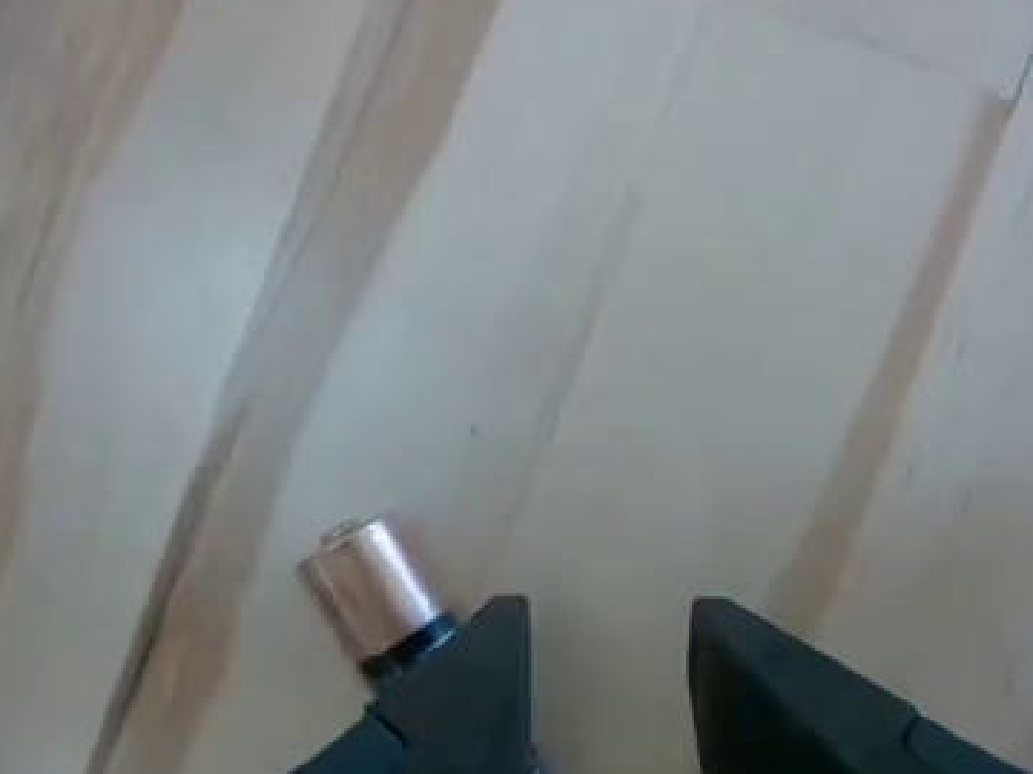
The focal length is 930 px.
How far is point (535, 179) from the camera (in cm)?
12.5
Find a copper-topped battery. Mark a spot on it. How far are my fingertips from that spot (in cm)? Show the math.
Where the fingertips would meet: pixel (611, 651), depth ≈ 11.0 cm
Copper-topped battery: pixel (365, 580), depth ≈ 12.4 cm
Forward = object depth - fingertip depth = 12.4 - 11.0 = 1.4 cm
Right of the fingertips ≈ -3.1 cm
Down from the fingertips ≈ -0.7 cm
Straight-line distance = √(forward² + right² + down²) = √(1.4² + (-3.1)² + (-0.7)²) = 3.5 cm
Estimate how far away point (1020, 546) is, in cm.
12.9
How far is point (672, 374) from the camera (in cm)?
12.6
